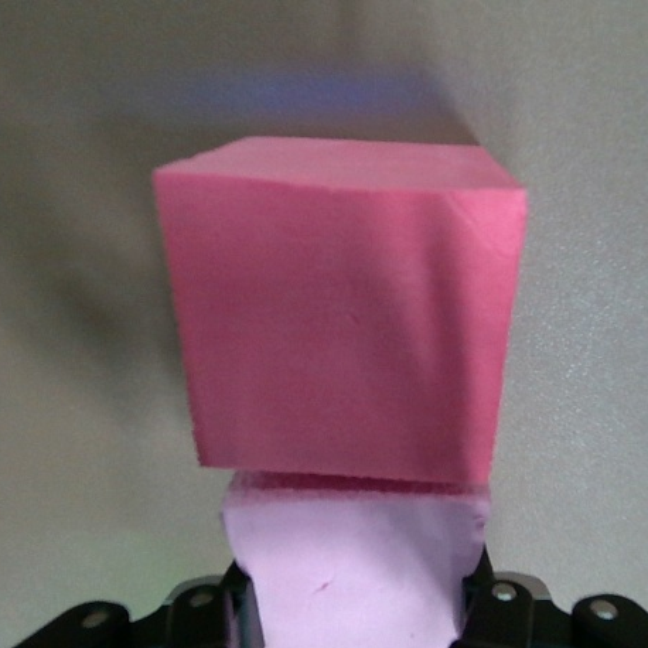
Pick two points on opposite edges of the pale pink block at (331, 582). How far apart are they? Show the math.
True size: about 4.8 cm
Edge pixels: (251, 578), (461, 591)
Size in the image = sqrt((461 - 251)^2 + (591 - 578)^2) = 210 px
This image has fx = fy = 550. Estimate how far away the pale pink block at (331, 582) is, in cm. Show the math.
Distance from the camera = focal length * true size / size in the image = 550 * 4.8 / 210 = 12.6 cm
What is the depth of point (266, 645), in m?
0.129
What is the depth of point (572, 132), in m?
0.137
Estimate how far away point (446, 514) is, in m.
0.114
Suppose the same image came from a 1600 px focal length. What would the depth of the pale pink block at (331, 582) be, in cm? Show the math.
Distance from the camera = focal length * true size / size in the image = 1600 * 4.8 / 210 = 36.6 cm
